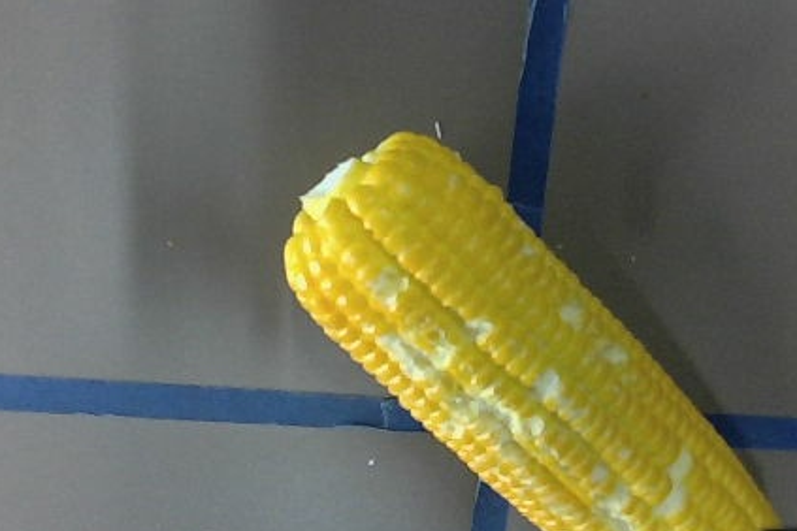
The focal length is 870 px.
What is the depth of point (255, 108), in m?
0.220
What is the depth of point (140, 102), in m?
0.218
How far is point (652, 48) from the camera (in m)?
0.224
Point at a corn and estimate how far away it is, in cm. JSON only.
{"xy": [413, 264], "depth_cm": 17.8}
